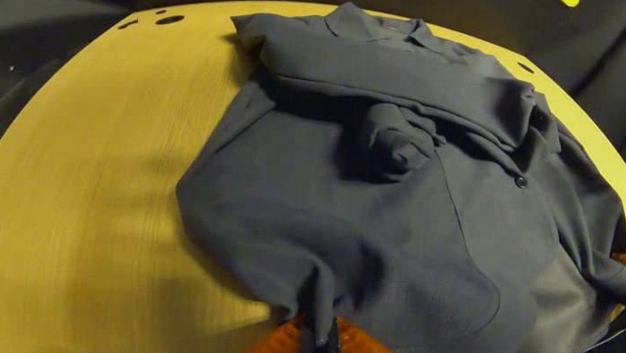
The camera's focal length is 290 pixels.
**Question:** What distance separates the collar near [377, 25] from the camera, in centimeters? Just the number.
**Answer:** 42

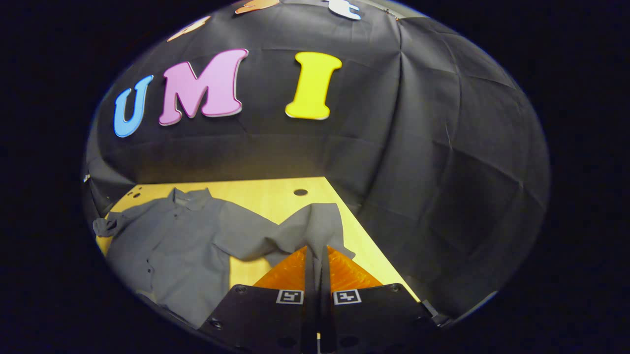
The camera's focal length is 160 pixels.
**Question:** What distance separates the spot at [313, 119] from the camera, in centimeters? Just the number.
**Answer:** 55

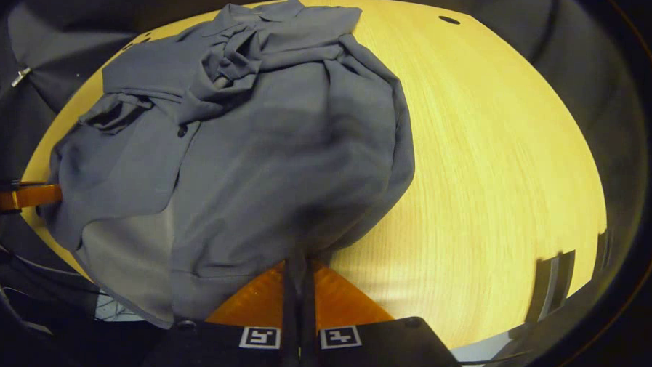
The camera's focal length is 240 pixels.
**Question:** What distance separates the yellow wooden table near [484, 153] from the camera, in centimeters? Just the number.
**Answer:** 19

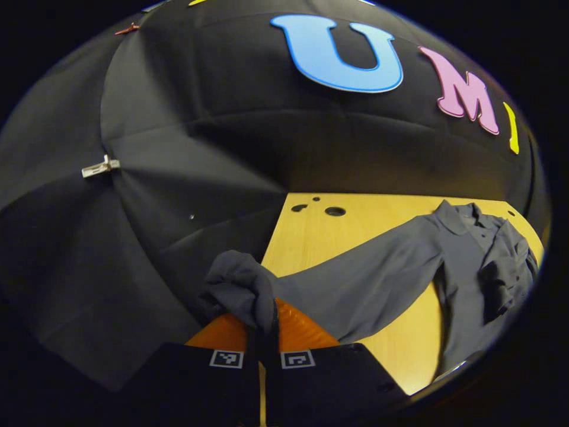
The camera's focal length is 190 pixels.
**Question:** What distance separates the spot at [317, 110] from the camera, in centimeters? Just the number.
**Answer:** 38

